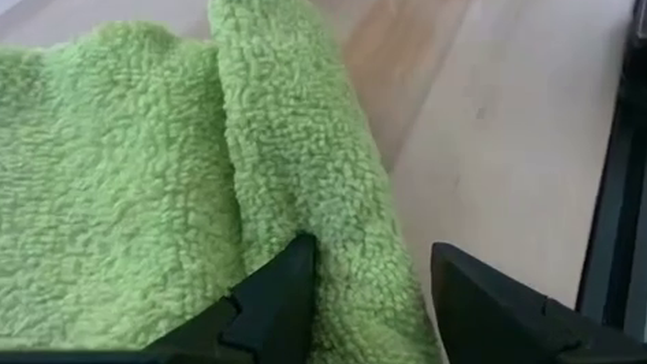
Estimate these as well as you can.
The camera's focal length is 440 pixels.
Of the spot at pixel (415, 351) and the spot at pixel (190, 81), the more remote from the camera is the spot at pixel (190, 81).
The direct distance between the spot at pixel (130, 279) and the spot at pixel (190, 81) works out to 54 millimetres.
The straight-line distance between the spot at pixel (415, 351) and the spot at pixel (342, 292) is 21 millimetres.
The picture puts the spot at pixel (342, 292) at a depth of 102 millimetres.
